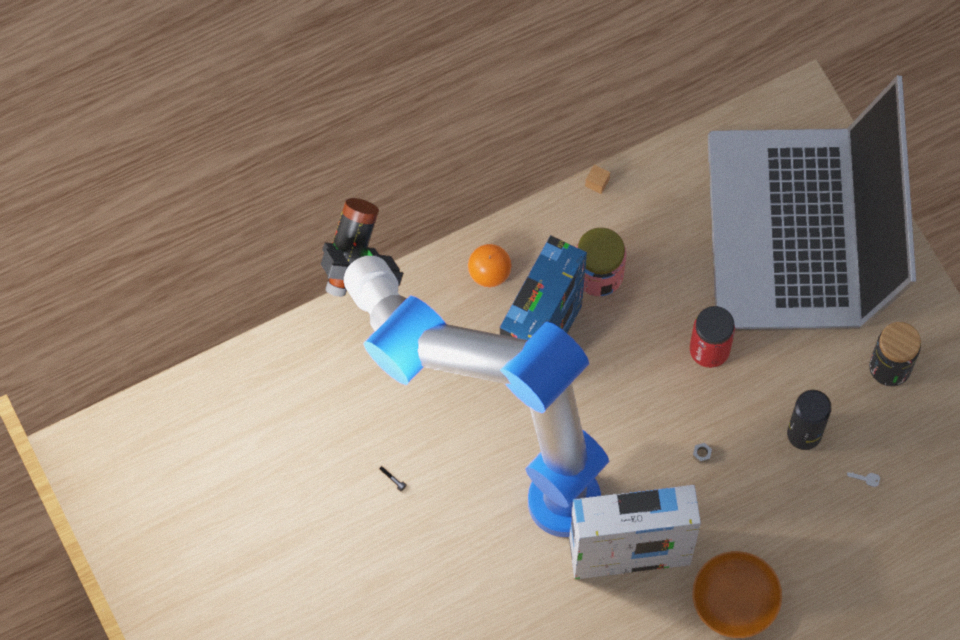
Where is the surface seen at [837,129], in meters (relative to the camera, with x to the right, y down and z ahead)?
(0.553, -0.295, 4.621)

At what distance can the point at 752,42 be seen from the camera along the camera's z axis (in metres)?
5.407

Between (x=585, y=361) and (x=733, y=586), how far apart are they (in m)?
0.594

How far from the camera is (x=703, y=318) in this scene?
4404mm

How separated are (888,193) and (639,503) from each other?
2.085 feet

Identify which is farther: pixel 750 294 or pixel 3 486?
pixel 3 486

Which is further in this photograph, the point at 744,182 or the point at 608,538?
the point at 744,182

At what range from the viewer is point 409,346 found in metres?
3.979

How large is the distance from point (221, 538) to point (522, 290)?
0.584m

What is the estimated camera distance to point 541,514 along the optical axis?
4384mm

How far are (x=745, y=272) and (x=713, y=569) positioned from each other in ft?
1.548

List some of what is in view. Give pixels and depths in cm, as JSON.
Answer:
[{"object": "jar", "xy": [895, 354], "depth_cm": 437.7}]

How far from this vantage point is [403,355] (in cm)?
397.6

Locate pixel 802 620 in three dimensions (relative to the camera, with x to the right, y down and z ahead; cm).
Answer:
(47.2, 43.9, 436.5)

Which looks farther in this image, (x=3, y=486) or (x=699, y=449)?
(x=3, y=486)

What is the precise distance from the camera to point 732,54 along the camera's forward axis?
17.714 ft

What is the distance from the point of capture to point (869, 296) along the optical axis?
4.480 metres

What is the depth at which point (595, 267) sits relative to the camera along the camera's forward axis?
174.93 inches
